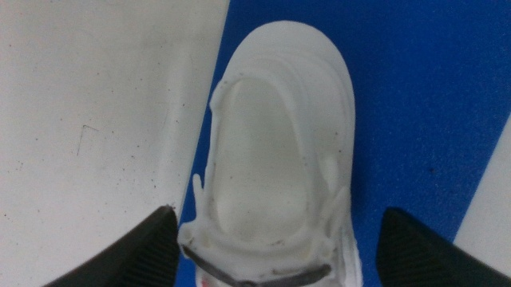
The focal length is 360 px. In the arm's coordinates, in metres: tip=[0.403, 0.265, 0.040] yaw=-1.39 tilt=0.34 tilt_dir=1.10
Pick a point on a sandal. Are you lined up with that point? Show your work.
Sandal: at (275, 159)
Going straight down, the gripper lands at: (283, 224)
Offset right in the picture ≈ -0.004 m
Offset up in the picture ≈ 0.023 m
Picture right, in the arm's axes = (cos(yaw), sin(yaw)) = (cos(-1.39), sin(-1.39)) = (0.180, -0.984)
Picture up, in the arm's axes = (-sin(yaw), cos(yaw)) = (0.984, 0.180)
Move = offset right · picture right + offset up · picture up = -0.004 · (0.180, -0.984) + 0.023 · (0.984, 0.180) = (0.022, 0.008) m
Target = tip + move = (0.403, 0.265) + (0.022, 0.008) = (0.425, 0.273) m
Length of the move = √(0.022² + 0.008²) = 0.023 m
Lined up (within 0.02 m)? 0.023 ≥ 0.02, so no
